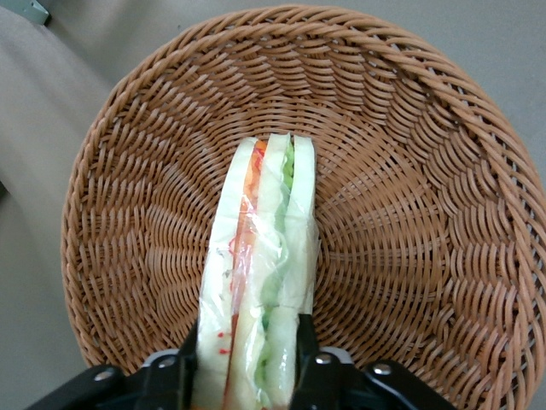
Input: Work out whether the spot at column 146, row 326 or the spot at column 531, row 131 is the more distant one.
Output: Looks like the spot at column 146, row 326.
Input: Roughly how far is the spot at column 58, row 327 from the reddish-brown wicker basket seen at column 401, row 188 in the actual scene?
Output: roughly 32.8 centimetres
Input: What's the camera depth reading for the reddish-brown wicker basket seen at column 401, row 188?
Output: Roughly 20.8 centimetres.
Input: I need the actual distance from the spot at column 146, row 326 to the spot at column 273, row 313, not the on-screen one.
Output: Close to 16.2 centimetres.
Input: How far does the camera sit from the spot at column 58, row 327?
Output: That's 31.2 centimetres.
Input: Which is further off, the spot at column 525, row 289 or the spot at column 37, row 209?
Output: The spot at column 37, row 209 sits farther back.
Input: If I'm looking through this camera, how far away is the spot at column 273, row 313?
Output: About 13.9 centimetres.
